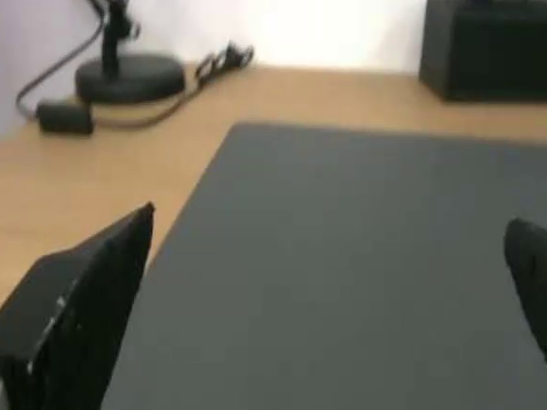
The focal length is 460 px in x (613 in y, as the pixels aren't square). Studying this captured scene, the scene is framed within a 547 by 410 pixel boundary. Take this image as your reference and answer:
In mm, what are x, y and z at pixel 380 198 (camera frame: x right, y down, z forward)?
(92, -4, 391)

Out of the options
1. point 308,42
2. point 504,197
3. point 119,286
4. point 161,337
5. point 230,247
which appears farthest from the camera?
point 308,42

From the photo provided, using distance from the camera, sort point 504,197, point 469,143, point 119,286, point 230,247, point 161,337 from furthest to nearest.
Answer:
point 469,143 → point 504,197 → point 230,247 → point 161,337 → point 119,286

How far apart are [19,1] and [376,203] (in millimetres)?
715

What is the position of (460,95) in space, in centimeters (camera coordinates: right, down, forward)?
(25.0, -10.9, 60.9)

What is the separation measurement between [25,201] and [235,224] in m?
0.184

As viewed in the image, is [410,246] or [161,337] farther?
[410,246]

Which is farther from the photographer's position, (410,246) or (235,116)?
(235,116)

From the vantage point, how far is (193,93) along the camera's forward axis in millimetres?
641

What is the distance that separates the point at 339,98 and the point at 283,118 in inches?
4.44

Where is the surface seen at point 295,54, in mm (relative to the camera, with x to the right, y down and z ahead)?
(37, -189, 781)

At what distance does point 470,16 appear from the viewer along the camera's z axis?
57.8 cm

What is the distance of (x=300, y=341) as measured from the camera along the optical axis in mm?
256

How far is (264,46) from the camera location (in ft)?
2.582

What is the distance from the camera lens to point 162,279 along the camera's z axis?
30.1 cm

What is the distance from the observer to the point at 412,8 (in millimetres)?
728

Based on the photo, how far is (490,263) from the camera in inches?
12.32

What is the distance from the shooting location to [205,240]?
338 millimetres

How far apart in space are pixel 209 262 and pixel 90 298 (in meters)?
0.221

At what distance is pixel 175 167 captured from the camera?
44.6 centimetres

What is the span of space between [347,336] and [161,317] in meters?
0.109

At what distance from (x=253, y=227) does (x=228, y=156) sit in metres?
0.123

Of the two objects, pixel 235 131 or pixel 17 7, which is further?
pixel 17 7
